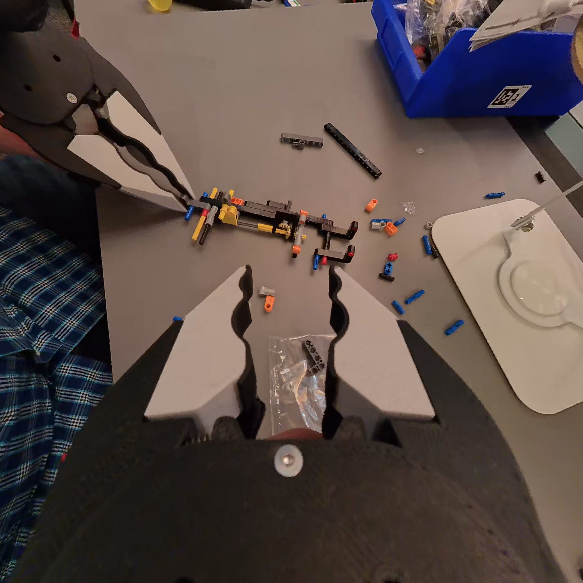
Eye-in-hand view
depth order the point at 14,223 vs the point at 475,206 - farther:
The point at 475,206
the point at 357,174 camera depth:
0.31 metres
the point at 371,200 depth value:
0.30 metres
